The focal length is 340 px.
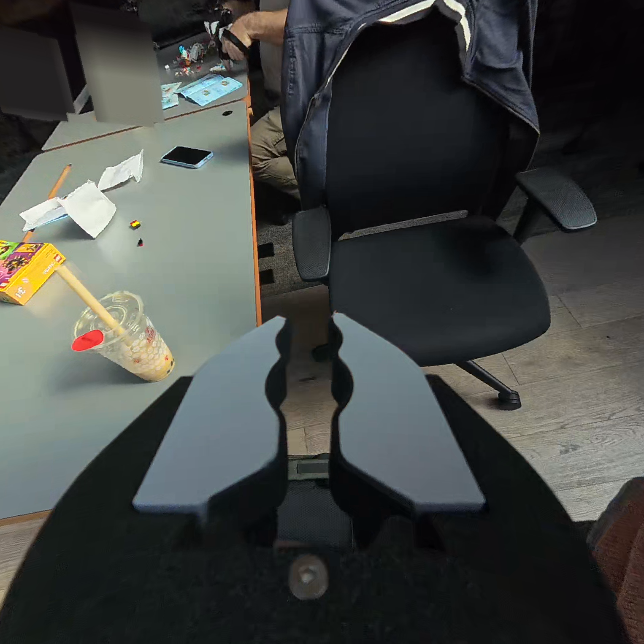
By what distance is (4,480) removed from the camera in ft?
1.48

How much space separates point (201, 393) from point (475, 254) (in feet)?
3.16

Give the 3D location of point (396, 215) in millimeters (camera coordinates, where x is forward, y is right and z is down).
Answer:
(1017, 214, -307)

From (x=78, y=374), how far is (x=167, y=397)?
1.958ft

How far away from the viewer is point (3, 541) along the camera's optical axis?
1.07 meters

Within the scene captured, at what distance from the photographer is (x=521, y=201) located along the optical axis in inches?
68.13

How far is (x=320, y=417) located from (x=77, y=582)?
115.8 cm

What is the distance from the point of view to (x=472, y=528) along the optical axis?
5.8 centimetres

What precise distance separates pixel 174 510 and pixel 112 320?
44.9cm

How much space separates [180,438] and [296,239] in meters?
0.79

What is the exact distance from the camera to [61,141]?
122.4cm

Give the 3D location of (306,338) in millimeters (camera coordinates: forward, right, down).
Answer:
(1394, -68, 70)

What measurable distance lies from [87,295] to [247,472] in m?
0.44

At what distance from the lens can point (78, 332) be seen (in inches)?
16.93

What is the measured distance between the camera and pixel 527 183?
826 mm

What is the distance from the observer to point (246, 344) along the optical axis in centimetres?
10.7

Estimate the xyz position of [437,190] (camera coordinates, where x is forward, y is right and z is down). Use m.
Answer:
(0.959, 0.312, -0.353)

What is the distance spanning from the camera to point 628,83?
6.473 feet
